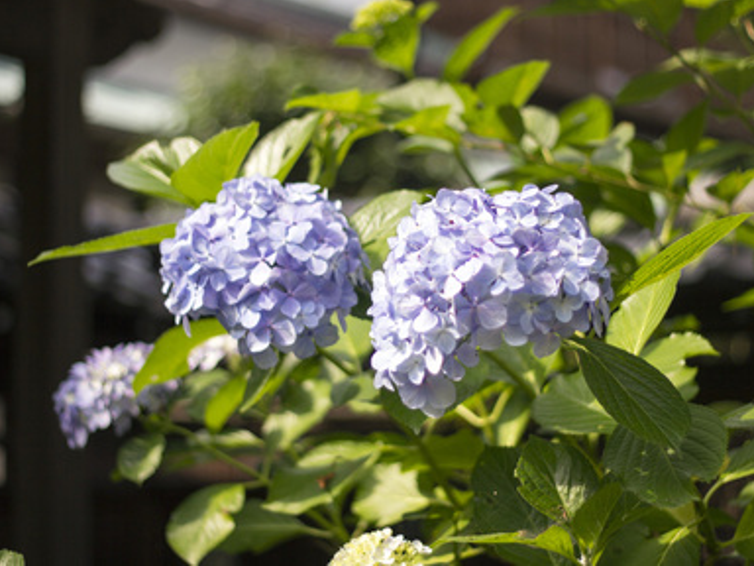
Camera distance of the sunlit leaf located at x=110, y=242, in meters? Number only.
1.023
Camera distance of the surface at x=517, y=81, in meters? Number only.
1.283
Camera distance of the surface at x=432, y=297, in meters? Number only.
0.856
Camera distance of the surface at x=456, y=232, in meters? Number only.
0.868
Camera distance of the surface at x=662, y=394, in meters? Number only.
0.861
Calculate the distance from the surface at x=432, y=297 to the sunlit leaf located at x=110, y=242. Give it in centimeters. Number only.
26.4
